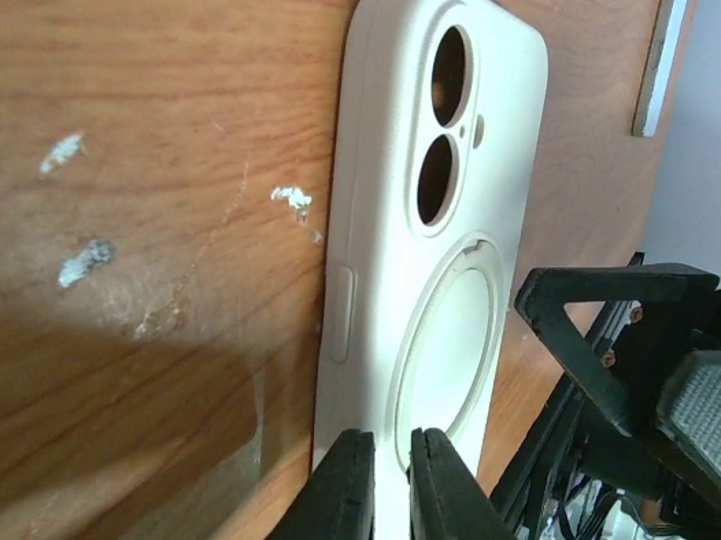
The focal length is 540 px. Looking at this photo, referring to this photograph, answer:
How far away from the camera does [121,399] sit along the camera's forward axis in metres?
0.07

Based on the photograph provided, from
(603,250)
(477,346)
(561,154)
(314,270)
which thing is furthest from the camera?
(603,250)

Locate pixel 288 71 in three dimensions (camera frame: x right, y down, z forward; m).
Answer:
(-0.010, -0.028, 0.075)

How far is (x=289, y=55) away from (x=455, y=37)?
0.03m

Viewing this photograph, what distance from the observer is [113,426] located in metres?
0.07

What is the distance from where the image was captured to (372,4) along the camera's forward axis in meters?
0.08

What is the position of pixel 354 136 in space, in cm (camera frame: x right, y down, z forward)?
(-0.1, -2.1, 8.4)

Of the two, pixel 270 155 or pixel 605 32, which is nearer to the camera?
pixel 270 155

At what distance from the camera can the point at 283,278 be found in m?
0.09

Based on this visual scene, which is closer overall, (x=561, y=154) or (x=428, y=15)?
(x=428, y=15)

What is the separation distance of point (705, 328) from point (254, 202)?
7.32 inches

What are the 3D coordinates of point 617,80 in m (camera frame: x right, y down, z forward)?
(0.133, -0.098, 0.268)

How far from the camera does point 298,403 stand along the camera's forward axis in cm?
9.7

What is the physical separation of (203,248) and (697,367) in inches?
3.85

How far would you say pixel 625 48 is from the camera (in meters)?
0.27

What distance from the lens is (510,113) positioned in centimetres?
11.7

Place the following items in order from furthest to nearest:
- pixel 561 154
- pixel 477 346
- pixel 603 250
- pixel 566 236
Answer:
1. pixel 603 250
2. pixel 566 236
3. pixel 561 154
4. pixel 477 346

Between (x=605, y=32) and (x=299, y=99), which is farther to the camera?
(x=605, y=32)

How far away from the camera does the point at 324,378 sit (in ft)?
0.32

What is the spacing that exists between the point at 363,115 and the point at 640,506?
39.0cm

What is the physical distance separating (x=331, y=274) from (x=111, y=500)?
0.148 feet

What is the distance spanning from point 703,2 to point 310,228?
61.2 centimetres

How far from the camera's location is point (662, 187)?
0.59m
